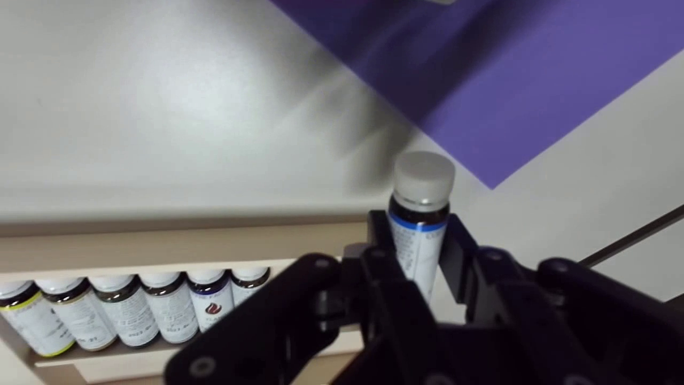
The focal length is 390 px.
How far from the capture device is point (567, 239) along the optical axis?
0.300 metres

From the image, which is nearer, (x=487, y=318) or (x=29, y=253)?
(x=487, y=318)

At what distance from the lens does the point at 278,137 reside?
0.194 m

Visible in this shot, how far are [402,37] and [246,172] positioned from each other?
3.99 inches

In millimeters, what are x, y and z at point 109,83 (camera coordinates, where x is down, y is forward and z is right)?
(-46, 161, -96)

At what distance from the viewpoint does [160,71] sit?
161 mm

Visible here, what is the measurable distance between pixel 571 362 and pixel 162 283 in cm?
19.9

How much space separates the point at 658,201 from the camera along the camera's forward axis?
11.30 inches

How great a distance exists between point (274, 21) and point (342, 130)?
61mm

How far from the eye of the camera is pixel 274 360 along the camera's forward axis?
90 millimetres

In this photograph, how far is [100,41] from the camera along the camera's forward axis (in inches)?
5.89

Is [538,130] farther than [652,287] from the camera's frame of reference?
No

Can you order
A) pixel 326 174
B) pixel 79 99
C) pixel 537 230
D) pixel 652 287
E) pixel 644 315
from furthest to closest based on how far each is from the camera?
pixel 652 287 → pixel 537 230 → pixel 326 174 → pixel 79 99 → pixel 644 315

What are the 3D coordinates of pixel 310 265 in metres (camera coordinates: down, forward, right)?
(0.021, 0.118, -0.010)

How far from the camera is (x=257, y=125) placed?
187mm

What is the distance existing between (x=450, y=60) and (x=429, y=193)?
0.076 m

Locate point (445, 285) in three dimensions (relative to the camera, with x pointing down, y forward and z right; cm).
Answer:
(7.4, 31.6, 8.1)

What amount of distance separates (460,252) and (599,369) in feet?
0.236

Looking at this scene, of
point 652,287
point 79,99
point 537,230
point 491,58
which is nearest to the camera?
point 79,99

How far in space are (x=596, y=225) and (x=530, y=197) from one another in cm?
7.7

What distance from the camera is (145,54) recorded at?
0.156 meters

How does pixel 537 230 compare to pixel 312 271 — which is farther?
pixel 537 230

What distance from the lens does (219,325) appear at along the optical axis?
0.093 m
